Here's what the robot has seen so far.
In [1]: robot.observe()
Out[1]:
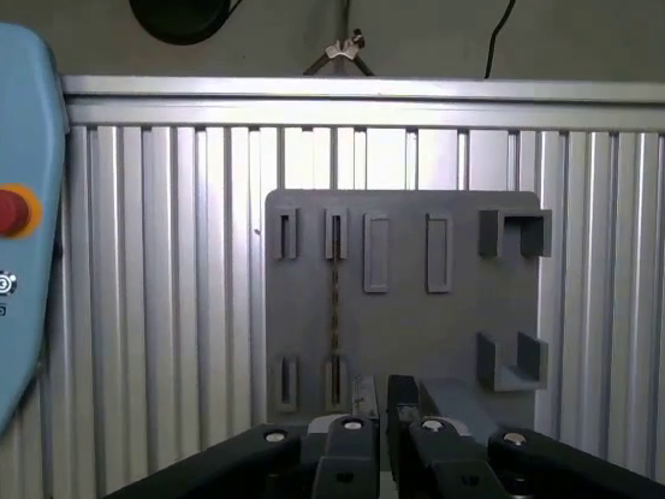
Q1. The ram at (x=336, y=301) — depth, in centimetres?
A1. 35.4 cm or so.

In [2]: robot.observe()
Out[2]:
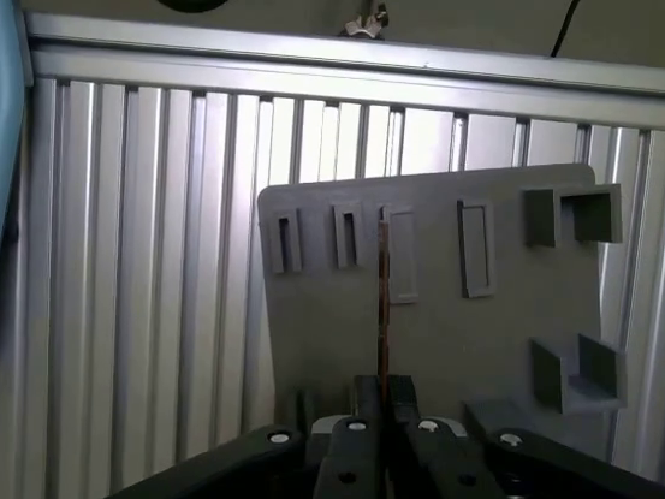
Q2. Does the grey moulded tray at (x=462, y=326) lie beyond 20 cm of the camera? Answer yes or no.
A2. yes

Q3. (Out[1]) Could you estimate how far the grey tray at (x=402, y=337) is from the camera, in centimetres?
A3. About 35.9 cm.

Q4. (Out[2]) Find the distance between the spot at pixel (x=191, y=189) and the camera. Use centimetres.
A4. Roughly 28.5 cm from the viewpoint.

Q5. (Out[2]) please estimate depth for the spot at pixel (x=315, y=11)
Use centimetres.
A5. Maybe 104.4 cm.

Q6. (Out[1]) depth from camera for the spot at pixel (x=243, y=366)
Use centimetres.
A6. I'd say 36.4 cm.

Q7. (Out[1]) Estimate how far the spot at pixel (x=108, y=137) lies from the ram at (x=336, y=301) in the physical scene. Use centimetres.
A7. My estimate is 20.7 cm.

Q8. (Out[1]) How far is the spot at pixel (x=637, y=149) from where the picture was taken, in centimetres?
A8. Estimated at 36.4 cm.

